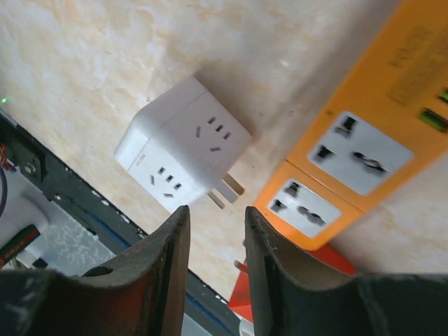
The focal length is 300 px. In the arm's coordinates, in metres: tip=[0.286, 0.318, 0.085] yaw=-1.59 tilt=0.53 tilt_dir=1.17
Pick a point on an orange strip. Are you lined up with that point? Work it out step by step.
Orange strip: pixel (406, 118)
Going straight down, the gripper lands at: (269, 143)
Gap right in the picture ≈ 0.064 m
Gap up in the picture ≈ 0.053 m
Picture right, in the arm's axes = (cos(yaw), sin(yaw)) = (cos(-1.59), sin(-1.59)) = (-0.019, -1.000)
Picture up, in the arm's axes = (-sin(yaw), cos(yaw)) = (1.000, -0.019)
Move = gap right × picture right + gap up × picture up = 0.064 × (-0.019, -1.000) + 0.053 × (1.000, -0.019) = (0.052, -0.065) m
Target = tip + move = (0.286, 0.318) + (0.052, -0.065) = (0.338, 0.253) m
Length of the move = √(0.052² + (-0.065)²) = 0.083 m
Lined up (within 0.02 m)? 0.083 ≥ 0.02, so no
